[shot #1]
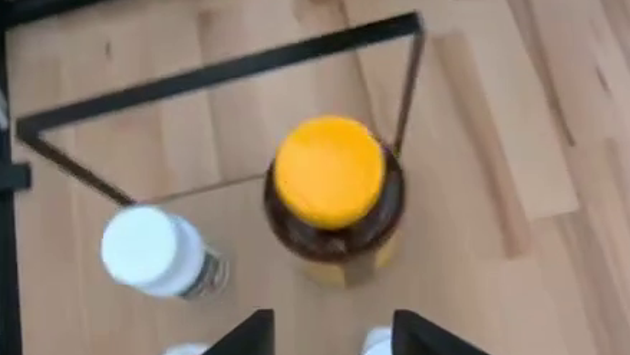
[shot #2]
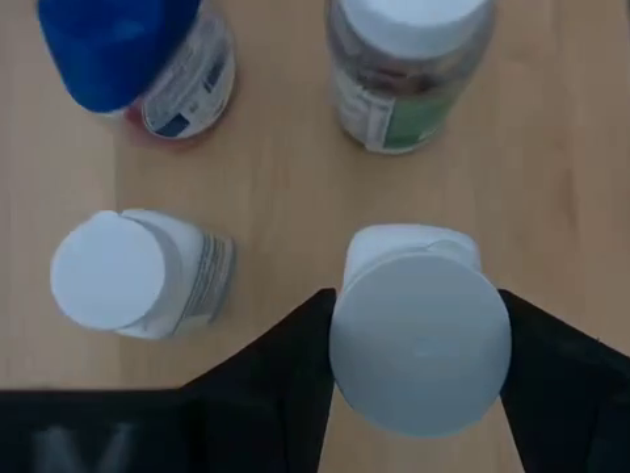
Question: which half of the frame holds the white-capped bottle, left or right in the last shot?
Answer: right

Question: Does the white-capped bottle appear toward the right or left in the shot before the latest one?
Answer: left

